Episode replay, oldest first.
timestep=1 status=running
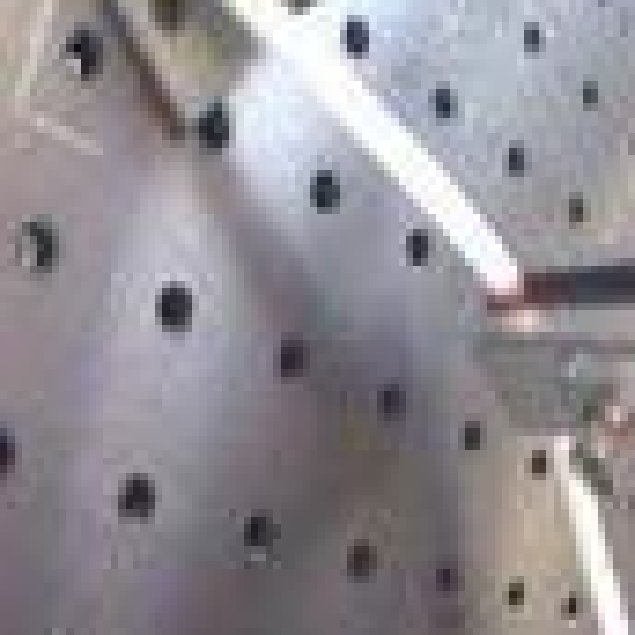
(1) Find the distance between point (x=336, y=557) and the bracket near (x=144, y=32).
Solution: approx 8 cm
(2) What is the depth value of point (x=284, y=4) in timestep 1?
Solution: Depth: 13 cm.
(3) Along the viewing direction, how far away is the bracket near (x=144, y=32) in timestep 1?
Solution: Estimated at 12 cm.
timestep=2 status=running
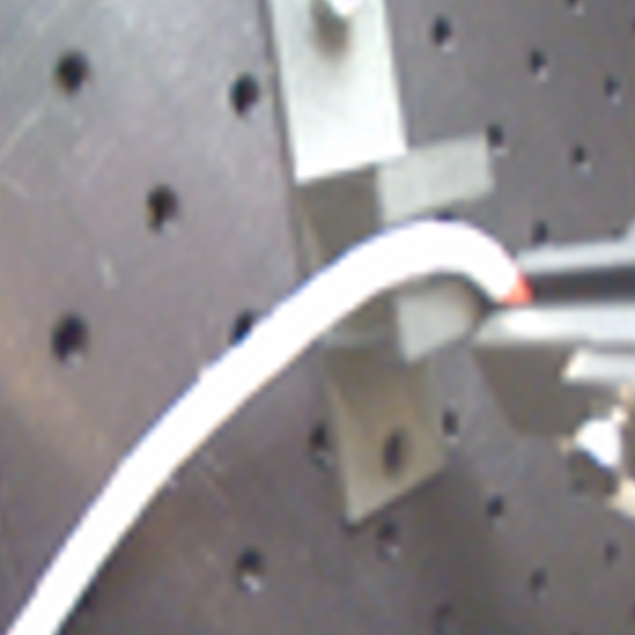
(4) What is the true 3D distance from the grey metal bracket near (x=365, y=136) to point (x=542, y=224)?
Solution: roughly 6 cm
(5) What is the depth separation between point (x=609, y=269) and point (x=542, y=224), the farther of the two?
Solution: It's 8 cm farther away.
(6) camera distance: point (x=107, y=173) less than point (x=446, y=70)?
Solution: Yes.
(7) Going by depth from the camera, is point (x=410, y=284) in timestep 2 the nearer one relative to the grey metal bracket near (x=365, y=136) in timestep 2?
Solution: Yes.
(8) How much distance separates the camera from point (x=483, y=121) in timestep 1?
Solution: It's 17 cm away.
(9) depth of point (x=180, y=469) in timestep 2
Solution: 14 cm or so.
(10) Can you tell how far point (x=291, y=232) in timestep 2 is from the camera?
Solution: I'd say 15 cm.
